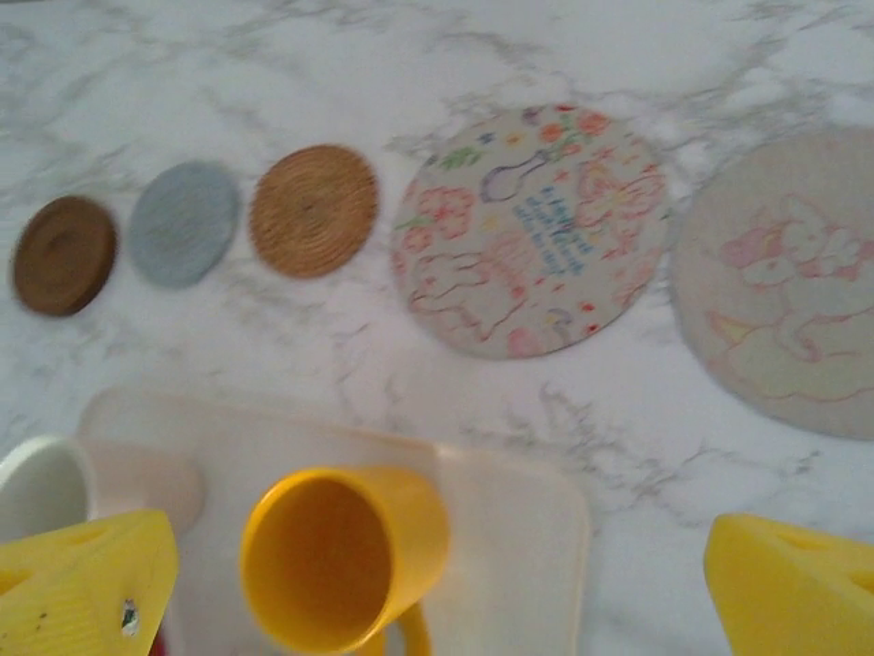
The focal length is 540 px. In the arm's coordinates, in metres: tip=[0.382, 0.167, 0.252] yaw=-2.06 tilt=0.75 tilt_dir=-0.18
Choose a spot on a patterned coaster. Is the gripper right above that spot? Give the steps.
Patterned coaster: pixel (533, 226)
Where the gripper would land: (552, 503)
Offset right in the picture ≈ -0.003 m
Offset up in the picture ≈ 0.174 m
Picture right, in the arm's axes = (cos(yaw), sin(yaw)) = (cos(-2.06), sin(-2.06)) = (-0.470, -0.883)
Picture up, in the arm's axes = (-sin(yaw), cos(yaw)) = (0.883, -0.470)
Move = offset right · picture right + offset up · picture up = -0.003 · (-0.470, -0.883) + 0.174 · (0.883, -0.470) = (0.155, -0.079) m
New position = tip + move = (0.382, 0.167) + (0.155, -0.079) = (0.537, 0.088) m
Distance to move = √(0.155² + (-0.079)²) = 0.174 m
Lined up (within 0.02 m)? 0.174 ≥ 0.02, so no
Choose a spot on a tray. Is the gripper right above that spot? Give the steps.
Tray: pixel (508, 597)
Where the gripper would land: (552, 503)
Offset right in the picture ≈ -0.027 m
Offset up in the picture ≈ -0.052 m
Picture right, in the arm's axes = (cos(yaw), sin(yaw)) = (cos(-2.06), sin(-2.06)) = (-0.470, -0.883)
Picture up, in the arm's axes = (-sin(yaw), cos(yaw)) = (0.883, -0.470)
Move = offset right · picture right + offset up · picture up = -0.027 · (-0.470, -0.883) + (-0.052) · (0.883, -0.470) = (-0.033, 0.048) m
New position = tip + move = (0.382, 0.167) + (-0.033, 0.048) = (0.349, 0.215) m
Distance to move = √((-0.033)² + 0.048²) = 0.058 m
Lined up (within 0.02 m)? 0.058 ≥ 0.02, so no
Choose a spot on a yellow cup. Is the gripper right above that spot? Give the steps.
Yellow cup: pixel (344, 552)
Where the gripper would land: (552, 503)
Offset right in the picture ≈ -0.124 m
Offset up in the picture ≈ -0.030 m
Picture right, in the arm's axes = (cos(yaw), sin(yaw)) = (cos(-2.06), sin(-2.06)) = (-0.470, -0.883)
Picture up, in the arm's axes = (-sin(yaw), cos(yaw)) = (0.883, -0.470)
Move = offset right · picture right + offset up · picture up = -0.124 · (-0.470, -0.883) + (-0.030) · (0.883, -0.470) = (0.032, 0.124) m
New position = tip + move = (0.382, 0.167) + (0.032, 0.124) = (0.414, 0.291) m
Distance to move = √(0.032² + 0.124²) = 0.128 m
Lined up (within 0.02 m)? 0.128 ≥ 0.02, so no
